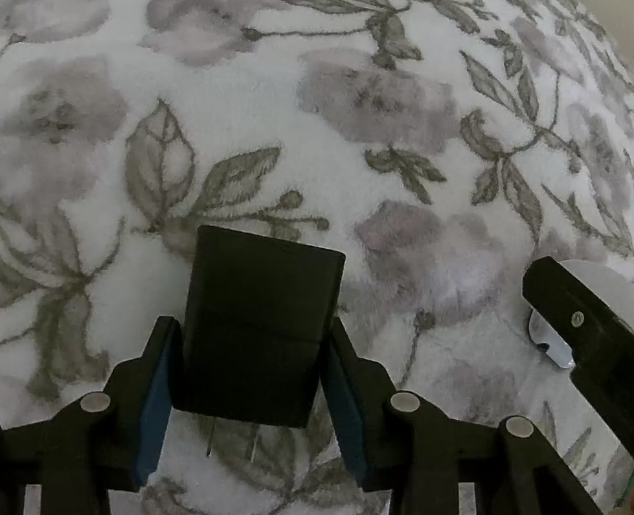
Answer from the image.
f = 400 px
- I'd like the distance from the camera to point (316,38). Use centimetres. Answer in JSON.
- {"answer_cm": 16.0}
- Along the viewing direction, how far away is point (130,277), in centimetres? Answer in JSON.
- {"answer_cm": 12.0}
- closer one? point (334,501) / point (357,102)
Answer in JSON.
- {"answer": "point (334,501)"}
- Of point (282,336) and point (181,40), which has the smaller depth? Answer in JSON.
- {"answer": "point (282,336)"}
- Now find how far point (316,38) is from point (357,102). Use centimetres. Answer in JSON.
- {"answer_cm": 3.8}
